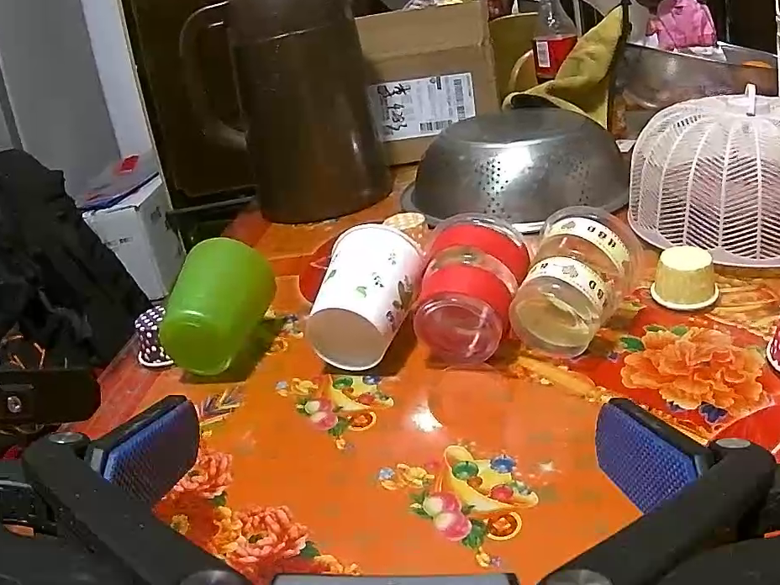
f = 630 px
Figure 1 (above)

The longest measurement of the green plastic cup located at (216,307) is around 99 mm.
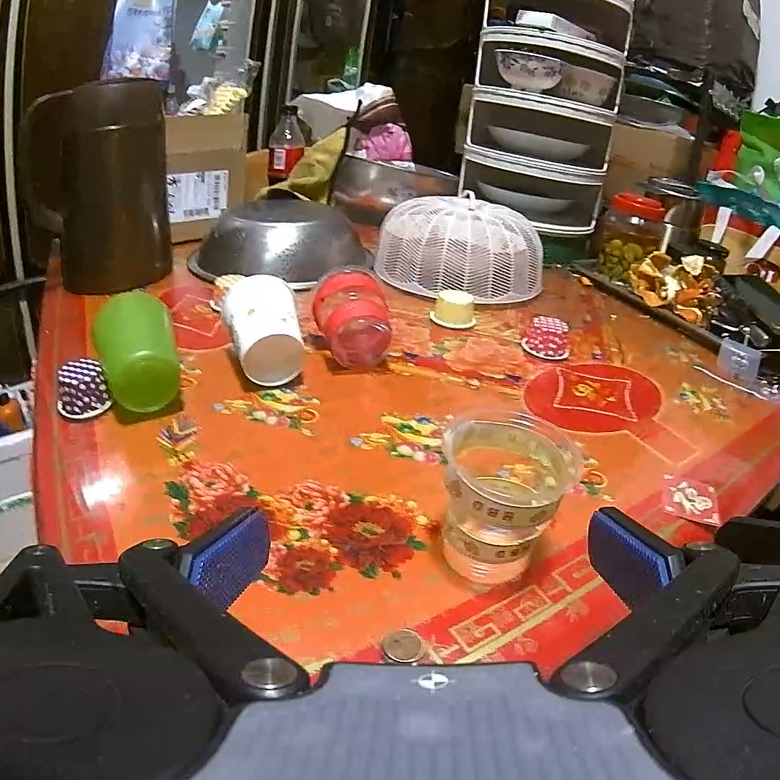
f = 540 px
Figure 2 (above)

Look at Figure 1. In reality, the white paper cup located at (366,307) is 58 mm wide.
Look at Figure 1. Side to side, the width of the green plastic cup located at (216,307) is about 66 mm.
